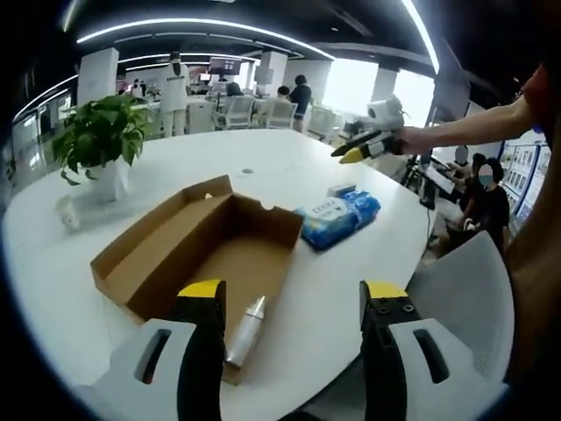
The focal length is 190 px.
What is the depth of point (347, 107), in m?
4.67
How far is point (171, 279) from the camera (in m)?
0.22
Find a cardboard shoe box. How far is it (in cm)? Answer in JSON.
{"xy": [195, 239], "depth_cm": 26.8}
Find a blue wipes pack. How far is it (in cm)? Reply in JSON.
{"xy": [330, 221], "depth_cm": 38.2}
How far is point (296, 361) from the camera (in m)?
0.20
